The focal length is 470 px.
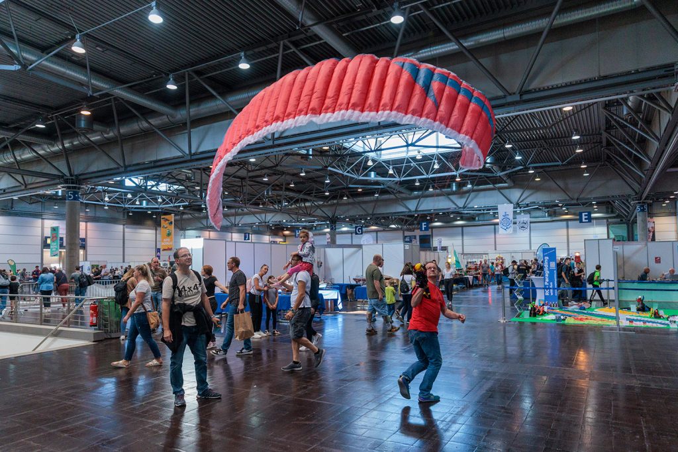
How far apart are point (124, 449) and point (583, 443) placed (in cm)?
434

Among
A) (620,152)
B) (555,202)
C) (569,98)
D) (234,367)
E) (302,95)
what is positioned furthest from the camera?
(555,202)

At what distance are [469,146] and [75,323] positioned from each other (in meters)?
13.4

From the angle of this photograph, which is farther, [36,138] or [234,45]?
[36,138]

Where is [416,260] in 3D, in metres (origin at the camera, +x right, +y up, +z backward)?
(3.97, -1.76, -23.80)

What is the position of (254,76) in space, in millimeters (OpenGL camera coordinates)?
(-2389, 4234, -13203)

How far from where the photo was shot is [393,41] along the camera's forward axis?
11.0 m

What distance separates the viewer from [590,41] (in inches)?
373

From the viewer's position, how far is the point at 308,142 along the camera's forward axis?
12.6 metres

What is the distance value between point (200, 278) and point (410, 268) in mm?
7202

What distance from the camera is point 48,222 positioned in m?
38.9

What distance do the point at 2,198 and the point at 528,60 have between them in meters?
27.2

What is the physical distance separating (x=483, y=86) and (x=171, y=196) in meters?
21.7

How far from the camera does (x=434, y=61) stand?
1123 centimetres

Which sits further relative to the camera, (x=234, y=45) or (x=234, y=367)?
(x=234, y=45)

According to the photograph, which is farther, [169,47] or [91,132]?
[91,132]

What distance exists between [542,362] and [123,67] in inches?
478

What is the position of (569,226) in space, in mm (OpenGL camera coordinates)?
(19738, -57, -40031)

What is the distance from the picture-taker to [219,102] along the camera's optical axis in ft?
44.8

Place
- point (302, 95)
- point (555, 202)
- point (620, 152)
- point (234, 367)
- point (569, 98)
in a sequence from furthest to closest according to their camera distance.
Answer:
point (555, 202), point (620, 152), point (569, 98), point (234, 367), point (302, 95)

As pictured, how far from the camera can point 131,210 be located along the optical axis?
43.2 meters

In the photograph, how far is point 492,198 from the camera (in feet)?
97.3

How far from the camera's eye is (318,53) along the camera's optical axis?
11.8 metres
